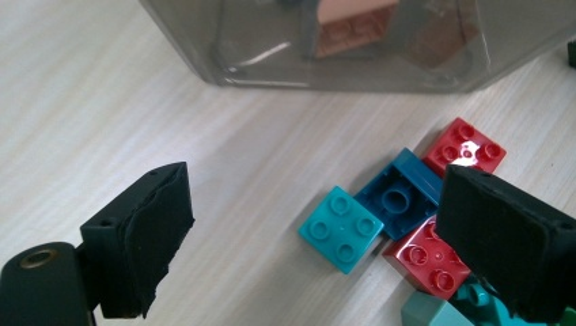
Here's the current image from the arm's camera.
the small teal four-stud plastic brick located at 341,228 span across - 3.0 centimetres
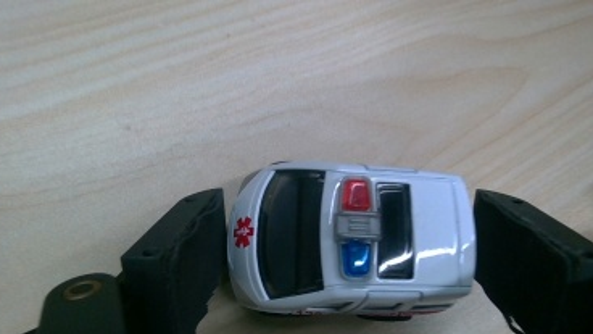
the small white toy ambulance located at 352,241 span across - 3.3 centimetres
